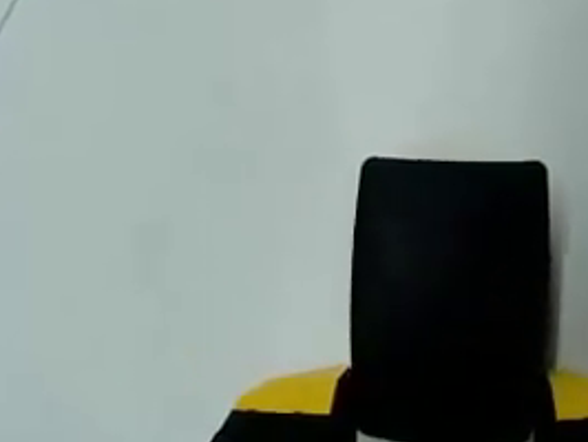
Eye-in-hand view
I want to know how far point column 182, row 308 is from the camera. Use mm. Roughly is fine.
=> 161
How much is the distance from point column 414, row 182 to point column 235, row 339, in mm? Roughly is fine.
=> 82
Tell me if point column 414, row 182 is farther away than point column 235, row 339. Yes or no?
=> No.
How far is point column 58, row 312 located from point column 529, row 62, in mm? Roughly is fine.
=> 211
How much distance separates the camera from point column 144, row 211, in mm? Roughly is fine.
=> 177
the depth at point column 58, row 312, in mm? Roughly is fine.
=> 182
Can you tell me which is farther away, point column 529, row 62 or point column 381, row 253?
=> point column 529, row 62
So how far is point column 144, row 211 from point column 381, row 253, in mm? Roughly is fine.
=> 106
